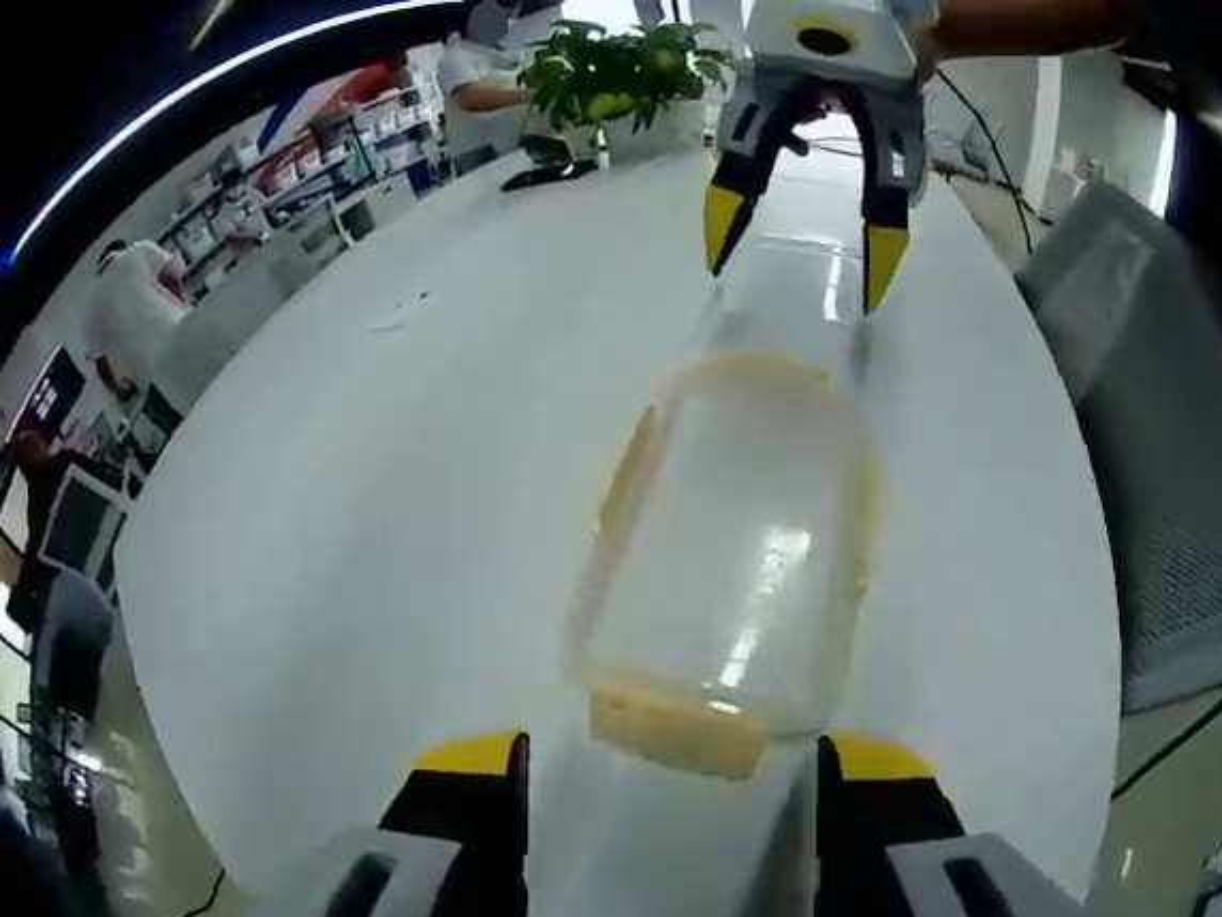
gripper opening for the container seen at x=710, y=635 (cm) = 12
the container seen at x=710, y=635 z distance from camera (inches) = 7
